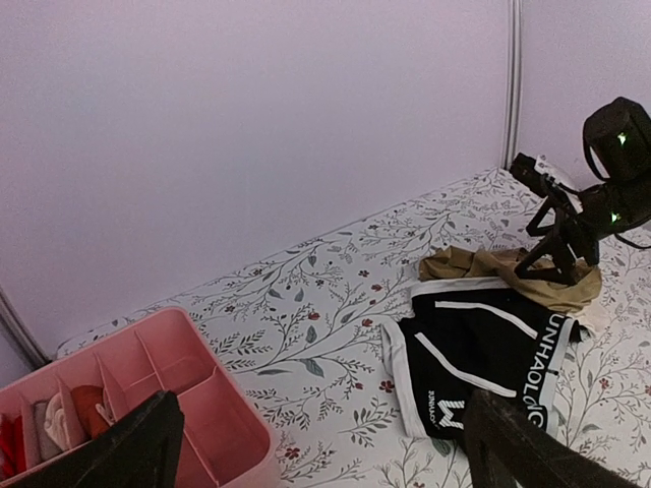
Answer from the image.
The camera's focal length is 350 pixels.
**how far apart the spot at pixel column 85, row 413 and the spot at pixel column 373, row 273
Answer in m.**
0.446

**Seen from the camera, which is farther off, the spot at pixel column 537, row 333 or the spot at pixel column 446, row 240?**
spot at pixel column 446, row 240

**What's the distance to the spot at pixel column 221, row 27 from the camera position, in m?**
0.404

